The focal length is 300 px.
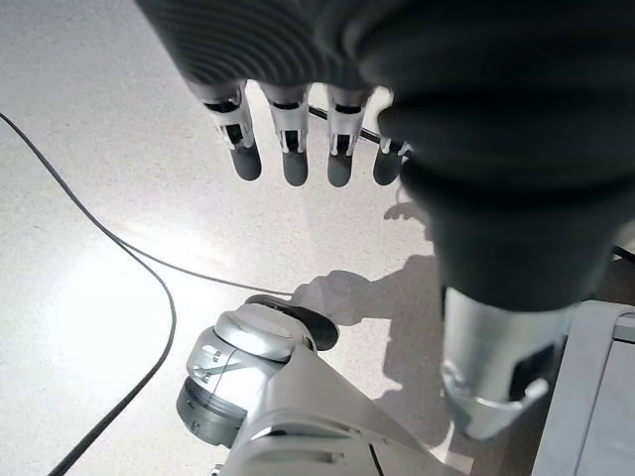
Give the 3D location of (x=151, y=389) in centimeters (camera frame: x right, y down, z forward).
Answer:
(-30.5, 23.7, 58.2)

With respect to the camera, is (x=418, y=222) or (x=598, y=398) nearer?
(x=598, y=398)

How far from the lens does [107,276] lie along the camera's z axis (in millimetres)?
590

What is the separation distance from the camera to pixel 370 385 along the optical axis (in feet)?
2.130

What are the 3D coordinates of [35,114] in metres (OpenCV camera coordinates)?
(-0.551, -0.299, 0.607)

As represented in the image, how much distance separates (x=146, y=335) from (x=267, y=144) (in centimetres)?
46.0

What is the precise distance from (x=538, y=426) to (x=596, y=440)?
8.03 inches

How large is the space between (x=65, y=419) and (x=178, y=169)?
0.514 metres

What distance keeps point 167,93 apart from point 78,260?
0.377 metres

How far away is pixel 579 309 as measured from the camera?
1.909 feet

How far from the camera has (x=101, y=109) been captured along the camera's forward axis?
0.617 meters

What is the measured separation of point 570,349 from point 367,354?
37.2 centimetres

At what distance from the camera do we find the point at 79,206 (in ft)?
1.962

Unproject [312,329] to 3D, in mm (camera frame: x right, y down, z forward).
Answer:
(-1, 132, 609)

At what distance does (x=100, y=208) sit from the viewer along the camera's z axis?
1.971 feet

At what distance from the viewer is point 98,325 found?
1.908 ft

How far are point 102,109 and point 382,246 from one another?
0.640 metres

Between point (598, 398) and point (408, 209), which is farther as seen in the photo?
point (408, 209)

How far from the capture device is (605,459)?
445mm

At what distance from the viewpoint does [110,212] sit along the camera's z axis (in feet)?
1.975
